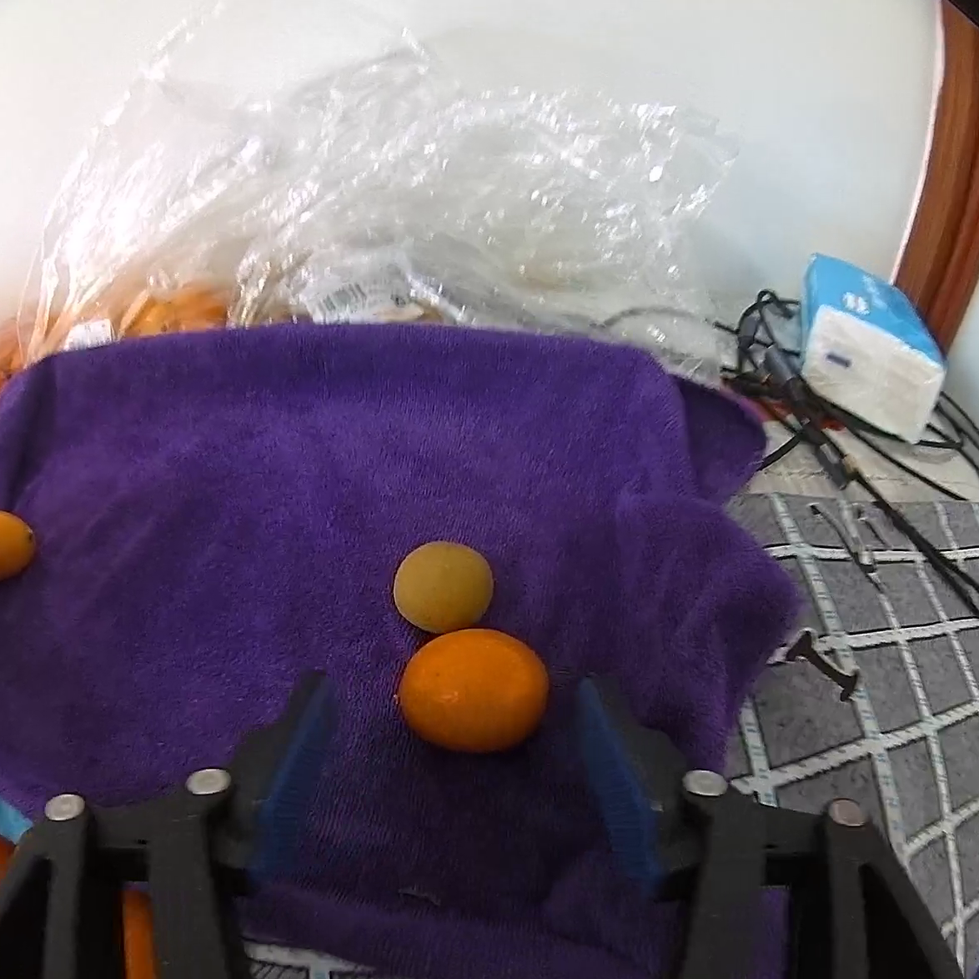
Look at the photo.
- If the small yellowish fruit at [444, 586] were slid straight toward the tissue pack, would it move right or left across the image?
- Right
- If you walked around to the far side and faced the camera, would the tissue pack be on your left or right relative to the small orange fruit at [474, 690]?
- Left
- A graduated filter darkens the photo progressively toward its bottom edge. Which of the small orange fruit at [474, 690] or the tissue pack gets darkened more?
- The small orange fruit
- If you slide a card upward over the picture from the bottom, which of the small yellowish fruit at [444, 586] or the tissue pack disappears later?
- The tissue pack
